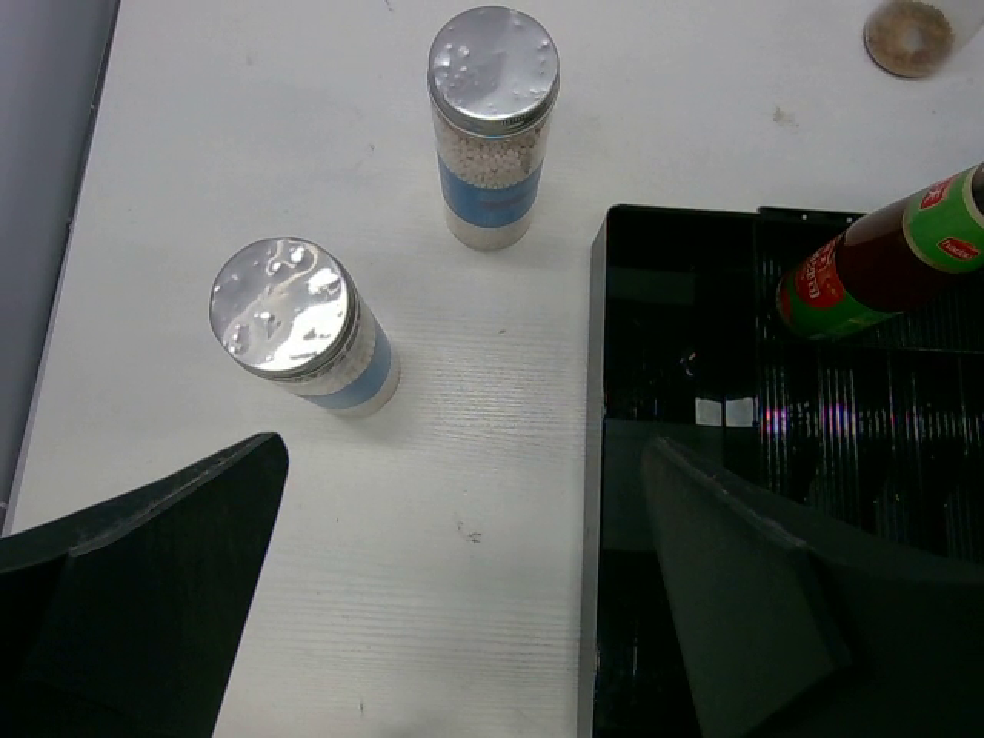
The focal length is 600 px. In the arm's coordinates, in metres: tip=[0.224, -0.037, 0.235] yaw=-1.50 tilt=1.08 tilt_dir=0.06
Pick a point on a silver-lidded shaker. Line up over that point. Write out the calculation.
Silver-lidded shaker: pixel (288, 314)
Where the gripper would land: (472, 477)
Gap right in the image ≈ -0.071 m
Gap up in the image ≈ 0.058 m
Image right, in the arm's axes = (cos(yaw), sin(yaw)) = (cos(-1.50), sin(-1.50)) = (0.071, -0.997)
Image up, in the arm's axes = (-sin(yaw), cos(yaw)) = (0.997, 0.071)
Move = gap right × image right + gap up × image up = -0.071 × (0.071, -0.997) + 0.058 × (0.997, 0.071) = (0.053, 0.075) m
Target = tip + move = (0.224, -0.037) + (0.053, 0.075) = (0.277, 0.038) m
Length of the move = √(0.053² + 0.075²) = 0.092 m
Lined up before the move (within 0.02 m)? 0.092 ≥ 0.02, so no
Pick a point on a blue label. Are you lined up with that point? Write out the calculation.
Blue label: pixel (486, 208)
Where the gripper would land: (472, 477)
Gap right in the image ≈ 0.007 m
Gap up in the image ≈ 0.146 m
Image right, in the arm's axes = (cos(yaw), sin(yaw)) = (cos(-1.50), sin(-1.50)) = (0.071, -0.997)
Image up, in the arm's axes = (-sin(yaw), cos(yaw)) = (0.997, 0.071)
Move = gap right × image right + gap up × image up = 0.007 × (0.071, -0.997) + 0.146 × (0.997, 0.071) = (0.146, 0.003) m
Target = tip + move = (0.224, -0.037) + (0.146, 0.003) = (0.370, -0.034) m
Length of the move = √(0.146² + 0.003²) = 0.146 m
Lined up (within 0.02 m)? 0.146 ≥ 0.02, so no
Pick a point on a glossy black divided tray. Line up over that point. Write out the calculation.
Glossy black divided tray: pixel (863, 426)
Where the gripper would land: (472, 477)
Gap right in the image ≈ 0.244 m
Gap up in the image ≈ 0.031 m
Image right, in the arm's axes = (cos(yaw), sin(yaw)) = (cos(-1.50), sin(-1.50)) = (0.071, -0.997)
Image up, in the arm's axes = (-sin(yaw), cos(yaw)) = (0.997, 0.071)
Move = gap right × image right + gap up × image up = 0.244 × (0.071, -0.997) + 0.031 × (0.997, 0.071) = (0.048, -0.241) m
Target = tip + move = (0.224, -0.037) + (0.048, -0.241) = (0.272, -0.278) m
Length of the move = √(0.048² + (-0.241)²) = 0.246 m
Lined up before the move (within 0.02 m)? 0.246 ≥ 0.02, so no
